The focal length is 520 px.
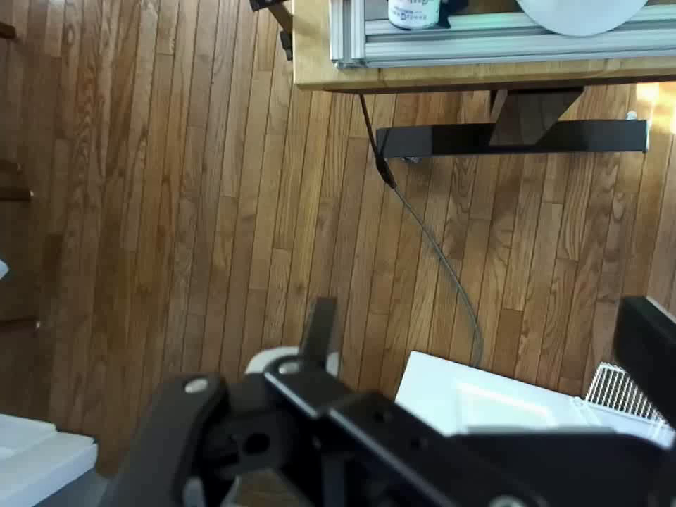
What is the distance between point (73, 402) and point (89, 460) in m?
0.177

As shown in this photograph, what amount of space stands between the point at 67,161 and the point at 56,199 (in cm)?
11.7

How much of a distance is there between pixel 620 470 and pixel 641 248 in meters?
1.288

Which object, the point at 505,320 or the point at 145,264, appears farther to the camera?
the point at 145,264

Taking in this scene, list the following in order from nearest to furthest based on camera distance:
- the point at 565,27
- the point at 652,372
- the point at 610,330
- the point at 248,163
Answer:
1. the point at 652,372
2. the point at 565,27
3. the point at 610,330
4. the point at 248,163

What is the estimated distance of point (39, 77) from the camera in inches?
61.89

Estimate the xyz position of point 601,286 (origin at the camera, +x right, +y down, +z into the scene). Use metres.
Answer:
(0.639, 0.081, 1.206)

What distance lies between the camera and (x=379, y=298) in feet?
4.411

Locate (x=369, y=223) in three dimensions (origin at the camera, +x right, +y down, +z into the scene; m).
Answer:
(0.083, -0.078, 1.339)

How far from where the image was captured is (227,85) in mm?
1419

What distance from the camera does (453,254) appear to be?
128.7cm

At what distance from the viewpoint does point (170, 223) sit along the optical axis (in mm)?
1489

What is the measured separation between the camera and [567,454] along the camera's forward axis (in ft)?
0.288

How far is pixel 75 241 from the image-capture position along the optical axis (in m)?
1.575

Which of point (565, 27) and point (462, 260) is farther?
point (462, 260)

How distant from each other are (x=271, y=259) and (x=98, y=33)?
80.4cm

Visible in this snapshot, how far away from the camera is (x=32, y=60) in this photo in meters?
1.575

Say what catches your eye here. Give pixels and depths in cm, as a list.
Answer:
- wooden table (560,70): 46.9 cm
